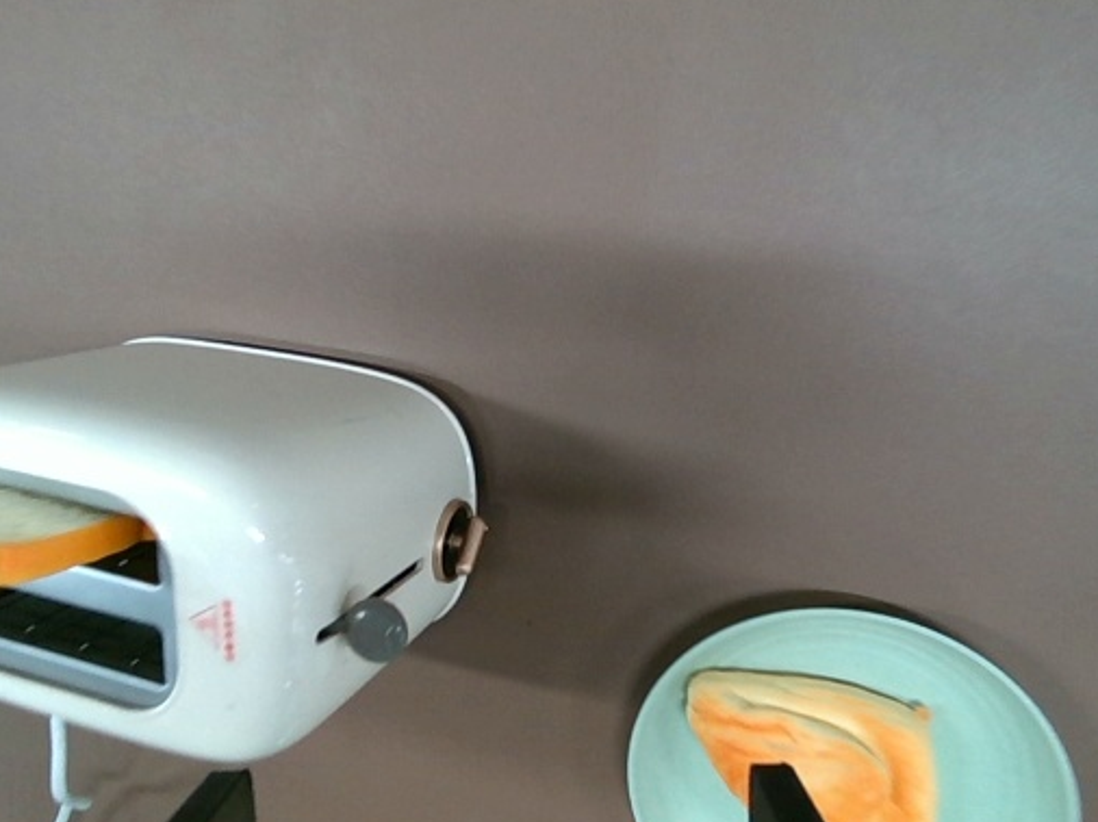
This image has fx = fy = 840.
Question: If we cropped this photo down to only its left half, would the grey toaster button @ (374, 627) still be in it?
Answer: yes

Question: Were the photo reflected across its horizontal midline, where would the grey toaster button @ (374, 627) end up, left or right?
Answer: left

